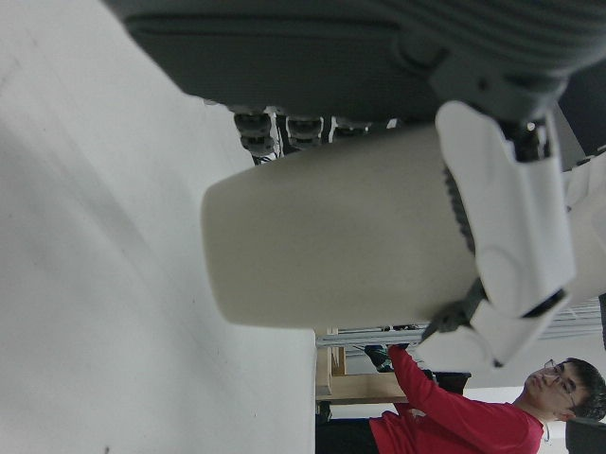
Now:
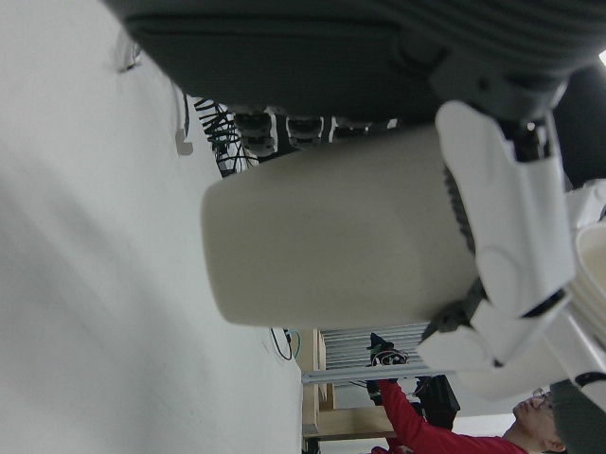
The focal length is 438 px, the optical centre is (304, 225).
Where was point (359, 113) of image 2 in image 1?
on the gripper
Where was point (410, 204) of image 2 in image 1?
moved
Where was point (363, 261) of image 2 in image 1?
moved
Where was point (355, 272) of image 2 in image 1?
moved
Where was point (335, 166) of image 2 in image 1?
moved
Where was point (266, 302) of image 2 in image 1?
moved
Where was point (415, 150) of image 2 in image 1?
moved
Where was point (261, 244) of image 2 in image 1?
moved
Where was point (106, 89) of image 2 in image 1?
out of view
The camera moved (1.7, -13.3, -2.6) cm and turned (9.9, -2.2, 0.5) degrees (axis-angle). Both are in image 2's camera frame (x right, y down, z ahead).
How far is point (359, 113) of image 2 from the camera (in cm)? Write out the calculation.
In image 1: it moves with the camera, so can't triangulate
Depth by eye ≈ 9.8 cm
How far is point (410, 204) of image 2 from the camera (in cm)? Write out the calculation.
In image 1: it moved, so can't triangulate
Depth by eye ≈ 11.4 cm
